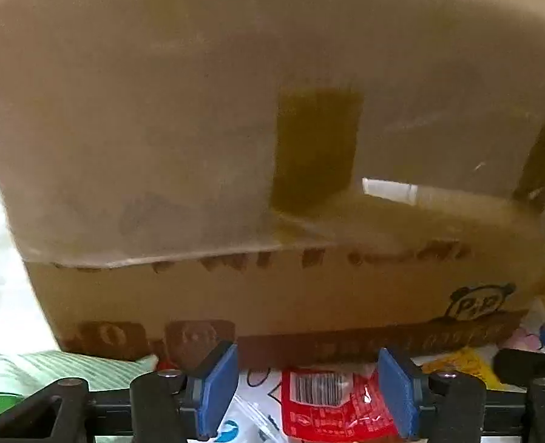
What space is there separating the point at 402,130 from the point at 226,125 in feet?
0.212

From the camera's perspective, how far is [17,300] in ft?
0.845

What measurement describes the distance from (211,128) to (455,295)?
0.512 feet

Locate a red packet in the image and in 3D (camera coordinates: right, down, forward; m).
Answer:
(331,406), at (0.031, 0.101, 0.231)

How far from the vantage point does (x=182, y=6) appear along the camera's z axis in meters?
0.121

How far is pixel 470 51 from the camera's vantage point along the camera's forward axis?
140mm

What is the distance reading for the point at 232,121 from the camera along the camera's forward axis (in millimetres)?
152

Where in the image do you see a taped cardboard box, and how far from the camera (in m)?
(292, 127), 0.157 m

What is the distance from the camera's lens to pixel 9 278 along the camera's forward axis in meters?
0.272

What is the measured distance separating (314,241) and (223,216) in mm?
41

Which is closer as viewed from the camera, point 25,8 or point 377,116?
point 25,8

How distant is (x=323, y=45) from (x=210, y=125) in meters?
0.046

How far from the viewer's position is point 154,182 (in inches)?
6.43

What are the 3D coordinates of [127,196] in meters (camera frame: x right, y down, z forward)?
(-0.055, -0.010, 0.165)

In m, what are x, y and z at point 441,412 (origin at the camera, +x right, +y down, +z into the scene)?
(0.033, 0.038, 0.080)

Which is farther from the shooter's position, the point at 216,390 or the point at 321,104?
the point at 321,104

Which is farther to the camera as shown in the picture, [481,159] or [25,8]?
[481,159]

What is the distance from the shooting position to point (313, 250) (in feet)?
0.642

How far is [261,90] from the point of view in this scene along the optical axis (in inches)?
5.74
